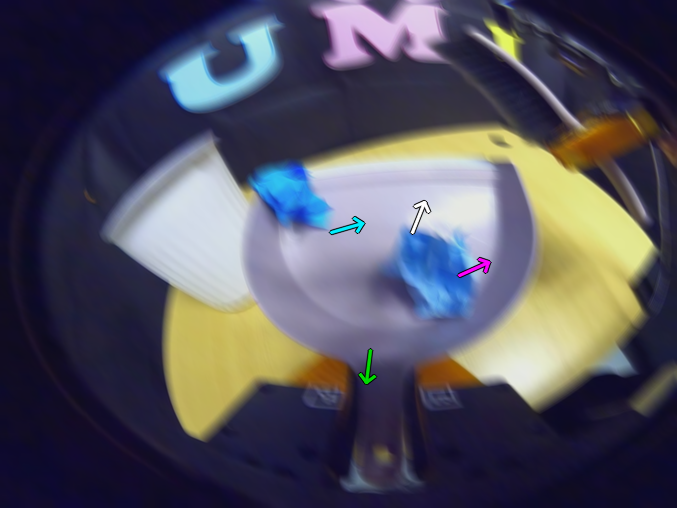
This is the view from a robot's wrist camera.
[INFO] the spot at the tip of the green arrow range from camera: 3.7 inches.
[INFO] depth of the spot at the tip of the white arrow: 5.5 inches.
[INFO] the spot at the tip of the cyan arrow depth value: 5.9 inches.
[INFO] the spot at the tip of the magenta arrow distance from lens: 4.7 inches.
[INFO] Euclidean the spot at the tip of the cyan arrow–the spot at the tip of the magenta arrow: 3.5 inches.
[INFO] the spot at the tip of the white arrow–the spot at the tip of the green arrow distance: 5.1 inches.
